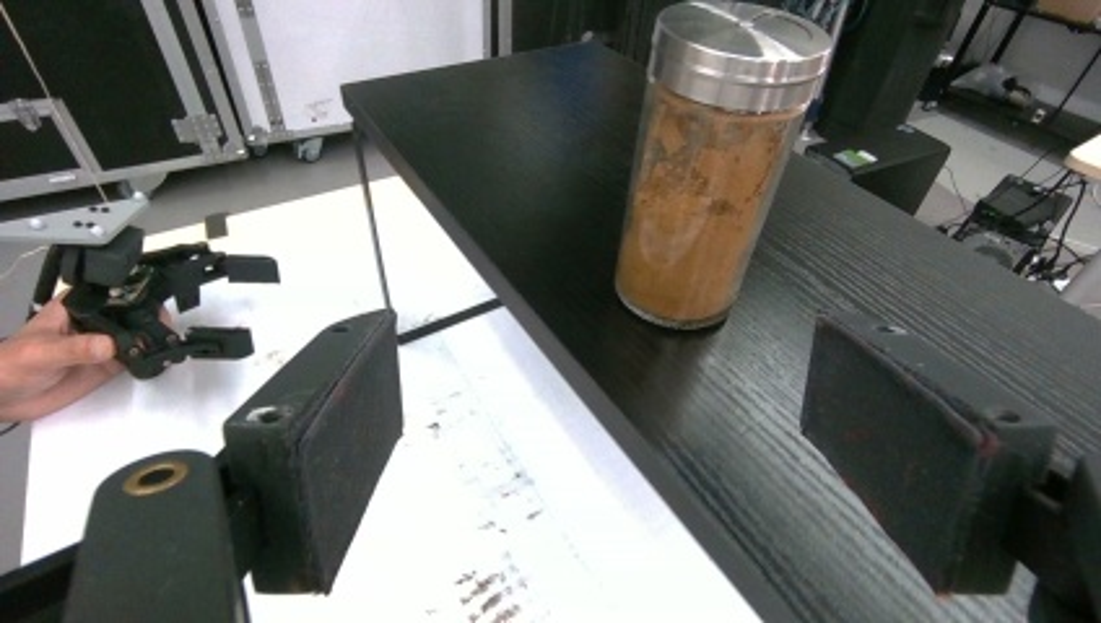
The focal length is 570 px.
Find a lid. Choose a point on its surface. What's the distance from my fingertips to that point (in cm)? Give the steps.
Where the fingertips would meet: at (594, 343), depth ≈ 11.2 cm
Lid: at (738, 58), depth ≈ 14.3 cm
Ahead = object depth - fingertip depth = 14.3 - 11.2 = 3.1 cm
Right of the fingertips ≈ 3.9 cm
Down from the fingertips ≈ -7.1 cm
Straight-line distance = √(ahead² + right² + down²) = √(3.1² + 3.9² + (-7.1)²) = 8.7 cm
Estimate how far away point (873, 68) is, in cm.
208.1
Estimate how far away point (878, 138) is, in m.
1.560
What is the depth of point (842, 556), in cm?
15.0
